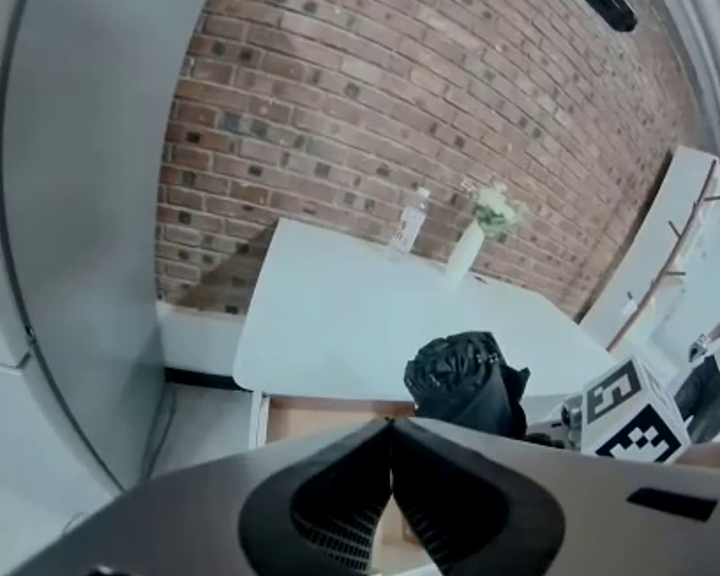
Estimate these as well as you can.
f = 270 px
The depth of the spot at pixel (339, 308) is 51 centimeters.
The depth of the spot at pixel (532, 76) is 64 centimeters.
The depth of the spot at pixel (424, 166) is 77 centimeters.
